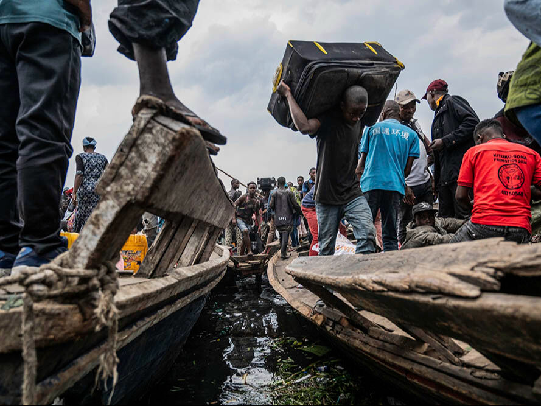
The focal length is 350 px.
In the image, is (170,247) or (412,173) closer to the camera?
(170,247)

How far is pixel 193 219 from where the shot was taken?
180 centimetres

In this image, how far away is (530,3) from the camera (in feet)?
4.65

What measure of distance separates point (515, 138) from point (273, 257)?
386cm

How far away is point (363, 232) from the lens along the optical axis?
299cm

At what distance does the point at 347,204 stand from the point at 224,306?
3207mm

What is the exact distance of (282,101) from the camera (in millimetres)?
3012

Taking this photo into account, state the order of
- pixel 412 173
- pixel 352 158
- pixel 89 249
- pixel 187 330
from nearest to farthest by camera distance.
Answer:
pixel 89 249, pixel 187 330, pixel 352 158, pixel 412 173

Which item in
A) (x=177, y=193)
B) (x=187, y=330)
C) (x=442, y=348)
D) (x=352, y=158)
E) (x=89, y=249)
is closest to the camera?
(x=89, y=249)

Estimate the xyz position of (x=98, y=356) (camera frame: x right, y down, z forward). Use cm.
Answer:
(-53, 47, 107)

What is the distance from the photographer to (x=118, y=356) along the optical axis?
4.39 feet

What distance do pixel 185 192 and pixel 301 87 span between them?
1836 millimetres

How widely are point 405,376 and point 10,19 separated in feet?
8.07

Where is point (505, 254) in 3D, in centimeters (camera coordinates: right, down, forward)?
(57, 12, 84)

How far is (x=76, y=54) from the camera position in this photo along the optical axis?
167 cm

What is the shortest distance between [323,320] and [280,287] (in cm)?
118

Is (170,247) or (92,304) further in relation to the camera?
(170,247)

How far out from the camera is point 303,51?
2.70 meters

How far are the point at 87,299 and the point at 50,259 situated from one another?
2.01 feet

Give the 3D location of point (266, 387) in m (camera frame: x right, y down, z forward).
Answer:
(-0.02, 1.28, 2.42)

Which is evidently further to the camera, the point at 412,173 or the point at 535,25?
the point at 412,173

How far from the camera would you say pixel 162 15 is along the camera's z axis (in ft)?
4.16

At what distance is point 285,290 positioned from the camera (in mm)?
3621
